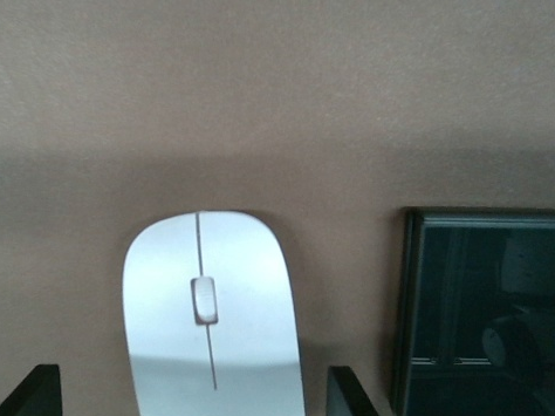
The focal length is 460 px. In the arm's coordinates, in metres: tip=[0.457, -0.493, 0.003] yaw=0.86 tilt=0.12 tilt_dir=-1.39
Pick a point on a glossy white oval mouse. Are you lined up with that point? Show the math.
Glossy white oval mouse: pixel (213, 346)
Where the gripper would land: (194, 392)
Gap right in the picture ≈ 0.010 m
Gap up in the picture ≈ 0.026 m
Picture right, in the arm's axes = (cos(yaw), sin(yaw)) = (cos(0.86), sin(0.86)) = (0.652, 0.758)
Picture up, in the arm's axes = (-sin(yaw), cos(yaw)) = (-0.758, 0.652)
Move = gap right · picture right + gap up · picture up = 0.010 · (0.652, 0.758) + 0.026 · (-0.758, 0.652) = (-0.013, 0.025) m
Target = tip + move = (0.457, -0.493) + (-0.013, 0.025) = (0.444, -0.468) m
Distance to move = √((-0.013)² + 0.025²) = 0.028 m
Lined up (within 0.02 m)? 0.028 ≥ 0.02, so no
